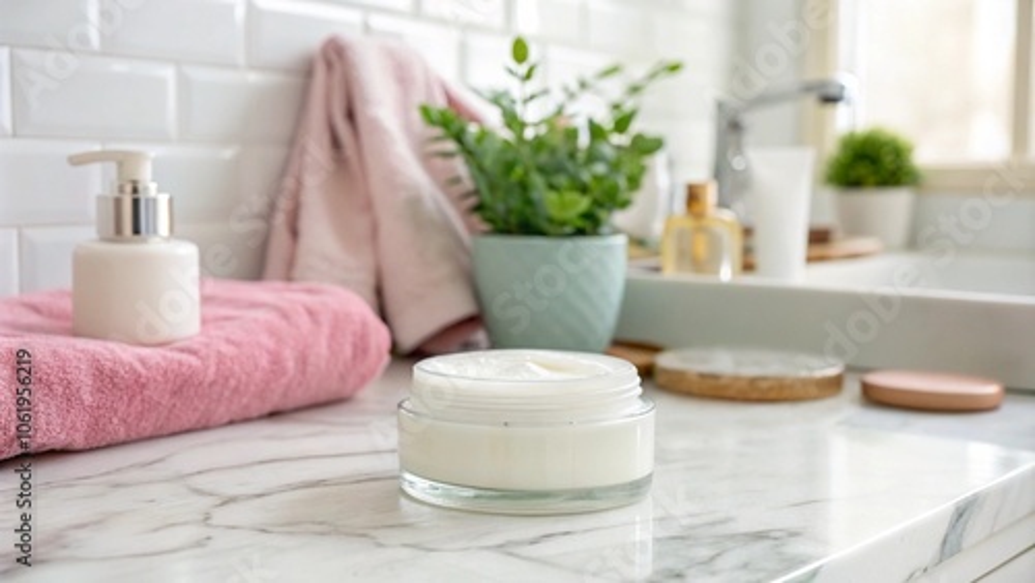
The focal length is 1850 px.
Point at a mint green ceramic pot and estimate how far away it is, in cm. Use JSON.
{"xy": [549, 290], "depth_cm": 108.7}
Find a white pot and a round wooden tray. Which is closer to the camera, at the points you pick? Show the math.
White pot: at (876, 213), depth: about 159.5 cm
Round wooden tray: at (748, 375), depth: about 103.0 cm
Comparison: 103.0 < 159.5
Closer to the camera: round wooden tray
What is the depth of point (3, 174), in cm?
99.1
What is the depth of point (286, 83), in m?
1.148
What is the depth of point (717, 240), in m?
1.222
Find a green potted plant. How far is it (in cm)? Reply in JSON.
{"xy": [553, 203], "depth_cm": 106.0}
